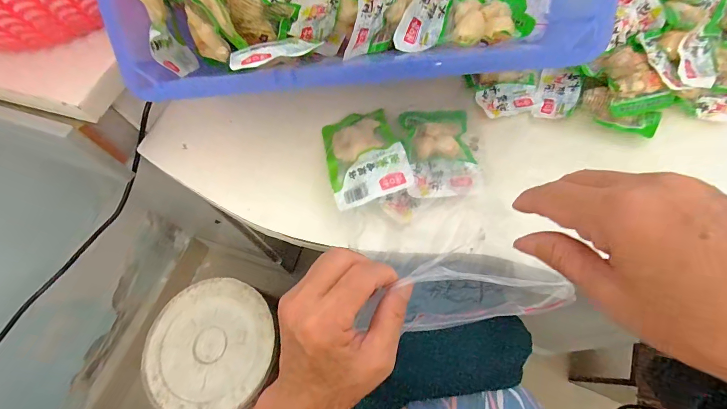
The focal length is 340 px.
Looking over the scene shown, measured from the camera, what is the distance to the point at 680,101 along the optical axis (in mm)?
383

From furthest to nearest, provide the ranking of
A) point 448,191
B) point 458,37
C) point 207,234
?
point 207,234
point 448,191
point 458,37

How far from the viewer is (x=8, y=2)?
1.048 feet

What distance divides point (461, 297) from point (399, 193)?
12.5 cm

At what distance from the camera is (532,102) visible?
41.1 centimetres

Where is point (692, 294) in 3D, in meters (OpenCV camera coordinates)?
(0.129, 0.035, 0.134)

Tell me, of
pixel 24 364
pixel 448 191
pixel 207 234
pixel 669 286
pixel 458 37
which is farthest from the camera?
pixel 207 234

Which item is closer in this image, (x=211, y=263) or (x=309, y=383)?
(x=309, y=383)

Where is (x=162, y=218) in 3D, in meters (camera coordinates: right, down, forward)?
(-0.540, 0.037, 0.918)

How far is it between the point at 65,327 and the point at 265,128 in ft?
2.320

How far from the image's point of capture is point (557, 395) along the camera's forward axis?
2.644ft

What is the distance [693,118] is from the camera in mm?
381

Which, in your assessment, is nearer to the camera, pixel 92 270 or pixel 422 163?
pixel 422 163

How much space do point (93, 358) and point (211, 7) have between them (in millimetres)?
920

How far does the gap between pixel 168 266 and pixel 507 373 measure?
92.7cm

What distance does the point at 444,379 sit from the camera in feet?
1.205

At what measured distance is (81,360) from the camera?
809 millimetres

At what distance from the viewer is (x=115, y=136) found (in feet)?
1.423

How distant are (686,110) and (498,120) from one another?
0.672 ft

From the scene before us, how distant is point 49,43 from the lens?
383 millimetres

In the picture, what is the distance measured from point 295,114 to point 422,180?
24.1 centimetres

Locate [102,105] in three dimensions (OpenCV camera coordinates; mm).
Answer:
(-281, -106, 368)

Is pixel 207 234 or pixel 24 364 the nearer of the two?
pixel 24 364
